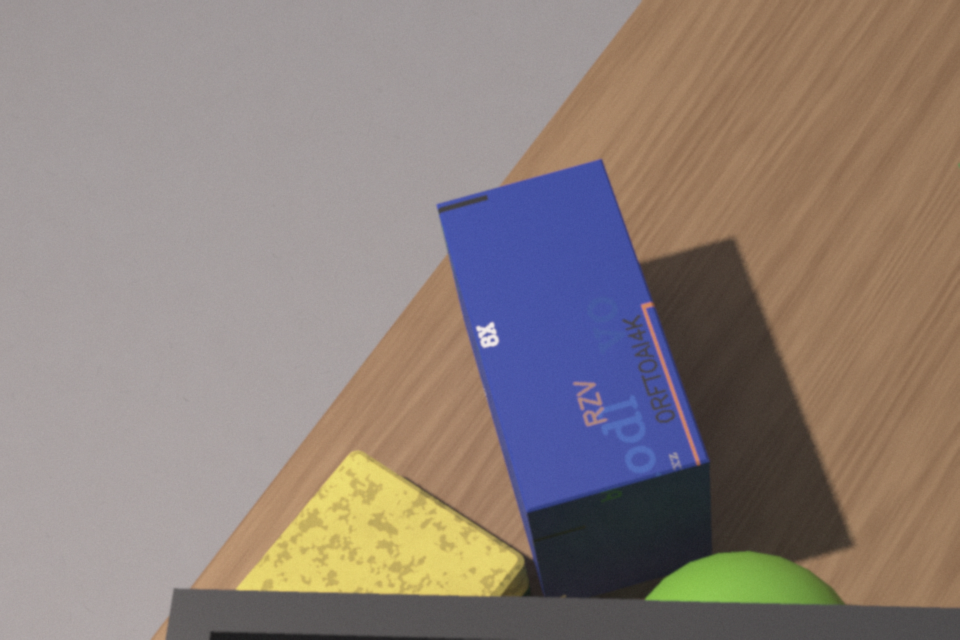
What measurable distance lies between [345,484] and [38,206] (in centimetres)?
128.9

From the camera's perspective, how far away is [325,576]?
25.26 inches

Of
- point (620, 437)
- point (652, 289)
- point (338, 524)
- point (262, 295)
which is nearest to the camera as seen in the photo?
point (620, 437)

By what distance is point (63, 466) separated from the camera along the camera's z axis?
5.664 feet

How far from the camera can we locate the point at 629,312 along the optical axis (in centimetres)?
62.2

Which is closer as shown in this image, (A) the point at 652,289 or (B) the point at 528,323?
(B) the point at 528,323

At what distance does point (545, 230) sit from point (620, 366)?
0.058 m

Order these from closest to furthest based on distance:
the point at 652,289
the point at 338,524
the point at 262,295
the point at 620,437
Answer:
the point at 620,437, the point at 338,524, the point at 652,289, the point at 262,295

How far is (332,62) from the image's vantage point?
192.8 centimetres

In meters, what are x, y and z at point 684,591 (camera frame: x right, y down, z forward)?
(0.062, 0.082, 0.585)

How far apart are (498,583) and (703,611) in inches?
8.74

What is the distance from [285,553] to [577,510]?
10.9 centimetres

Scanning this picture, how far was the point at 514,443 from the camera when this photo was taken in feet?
1.976

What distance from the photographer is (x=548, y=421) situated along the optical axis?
0.605 meters

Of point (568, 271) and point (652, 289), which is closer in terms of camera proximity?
point (568, 271)

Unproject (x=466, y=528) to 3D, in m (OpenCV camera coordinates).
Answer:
(-0.004, 0.069, 0.645)

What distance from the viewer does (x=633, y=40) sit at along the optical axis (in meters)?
0.778

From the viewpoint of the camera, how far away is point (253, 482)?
1696mm

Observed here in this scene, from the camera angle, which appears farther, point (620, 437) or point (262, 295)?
point (262, 295)

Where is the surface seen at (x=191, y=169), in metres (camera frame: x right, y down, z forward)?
(-0.280, -0.146, 1.880)

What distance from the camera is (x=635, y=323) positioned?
619 mm

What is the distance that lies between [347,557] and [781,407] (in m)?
0.164

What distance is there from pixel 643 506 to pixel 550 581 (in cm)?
5.0
